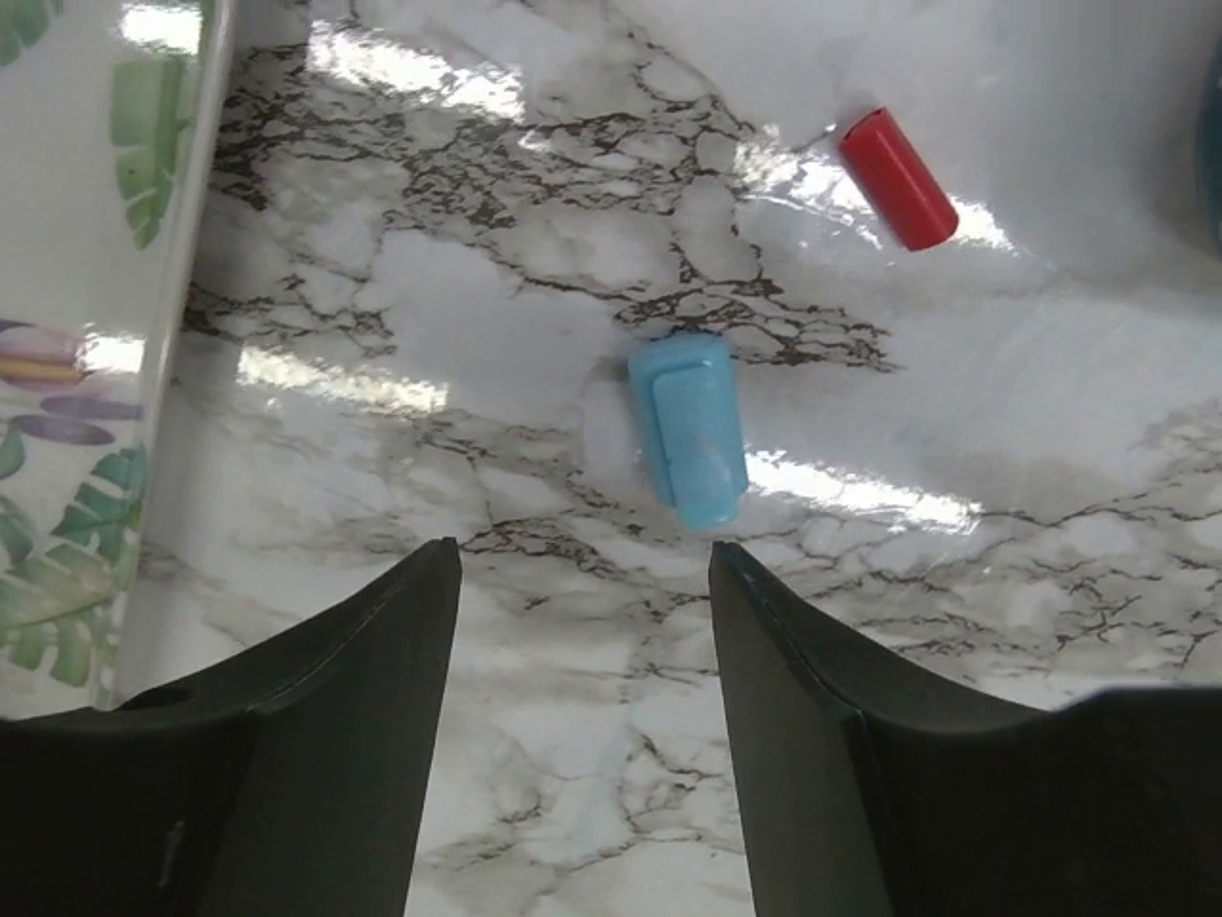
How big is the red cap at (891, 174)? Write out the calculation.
Actual span ≈ 3.2 cm
Endpoints: (857, 124), (939, 244)
Apparent span = √((939 - 857)² + (244 - 124)²) = 145 px
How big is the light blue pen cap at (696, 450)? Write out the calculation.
Actual span ≈ 4.7 cm
Endpoints: (674, 337), (711, 526)
Apparent span = √((711 - 674)² + (526 - 337)²) = 193 px
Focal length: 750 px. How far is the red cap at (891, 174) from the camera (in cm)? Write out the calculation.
Distance from the camera = focal length × actual span / apparent span = 750 × 3.2 / 145 = 16.6 cm
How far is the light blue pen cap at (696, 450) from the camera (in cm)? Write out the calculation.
Distance from the camera = focal length × actual span / apparent span = 750 × 4.7 / 193 = 18.3 cm
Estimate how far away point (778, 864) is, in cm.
9.0
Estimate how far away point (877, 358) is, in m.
0.18
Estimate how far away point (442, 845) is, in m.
0.25
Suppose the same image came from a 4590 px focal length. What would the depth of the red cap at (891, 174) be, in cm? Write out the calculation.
Distance from the camera = focal length × actual span / apparent span = 4590 × 3.2 / 145 = 101.3 cm
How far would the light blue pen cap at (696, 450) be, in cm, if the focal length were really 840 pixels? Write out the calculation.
Distance from the camera = focal length × actual span / apparent span = 840 × 4.7 / 193 = 20.5 cm
